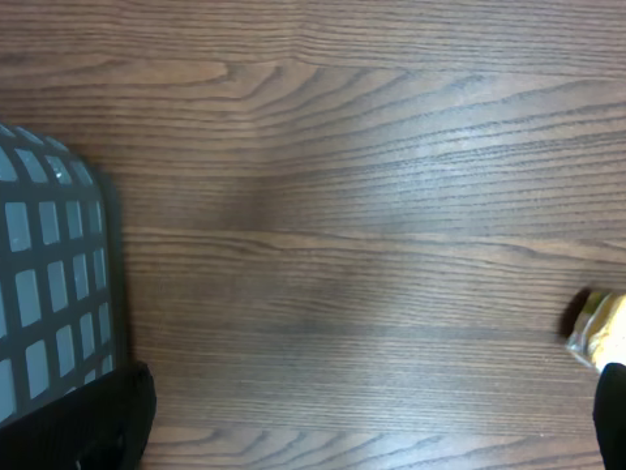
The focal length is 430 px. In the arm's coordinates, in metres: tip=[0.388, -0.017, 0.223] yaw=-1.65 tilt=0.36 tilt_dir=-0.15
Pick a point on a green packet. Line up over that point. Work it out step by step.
Green packet: at (625, 334)
Spot straight below the gripper: (359, 251)
Error right in the picture ~ 0.184 m
Error up in the picture ~ -0.052 m
Picture right, in the arm's axes = (cos(yaw), sin(yaw)) = (cos(-1.65), sin(-1.65)) = (-0.079, -0.997)
Picture up, in the arm's axes = (-sin(yaw), cos(yaw)) = (0.997, -0.079)
Move = error right * picture right + error up * picture up = 0.184 * (-0.079, -0.997) + (-0.052) * (0.997, -0.079) = (-0.066, -0.179) m
New position = tip + move = (0.388, -0.017) + (-0.066, -0.179) = (0.322, -0.196) m
Length of the move = sqrt((-0.066)**2 + (-0.179)**2) = 0.191 m
Already lined up (within 0.02 m)? 0.191 >= 0.02, so no
